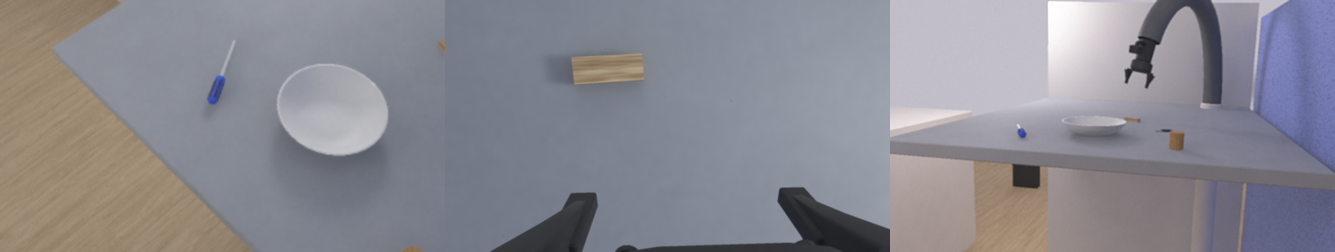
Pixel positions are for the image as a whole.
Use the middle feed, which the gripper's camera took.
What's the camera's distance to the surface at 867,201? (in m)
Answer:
0.243 m
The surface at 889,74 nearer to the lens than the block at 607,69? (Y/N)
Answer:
N
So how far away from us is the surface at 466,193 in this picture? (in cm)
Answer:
19.0 cm
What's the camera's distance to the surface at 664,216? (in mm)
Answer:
215 mm
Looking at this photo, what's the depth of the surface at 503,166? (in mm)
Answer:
191 mm
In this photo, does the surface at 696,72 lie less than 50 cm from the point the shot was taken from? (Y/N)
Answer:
Y
